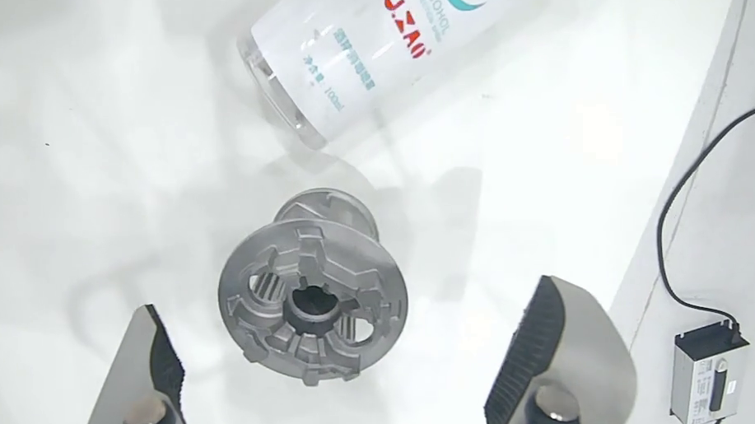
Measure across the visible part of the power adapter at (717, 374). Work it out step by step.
Physical size ≈ 15.4 cm
Edge pixels: (673, 372), (743, 376)
Size in the image = √((743 - 673)² + (376 - 372)²) = 70 px
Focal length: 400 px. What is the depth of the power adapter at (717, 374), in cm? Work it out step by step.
Depth = focal length · physical size / size in the image = 400 · 15.4 / 70 = 88.0 cm
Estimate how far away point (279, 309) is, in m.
0.114
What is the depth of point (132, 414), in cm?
8.1
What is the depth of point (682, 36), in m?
0.133
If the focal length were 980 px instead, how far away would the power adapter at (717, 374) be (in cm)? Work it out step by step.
Depth = focal length · physical size / size in the image = 980 · 15.4 / 70 = 215.6 cm
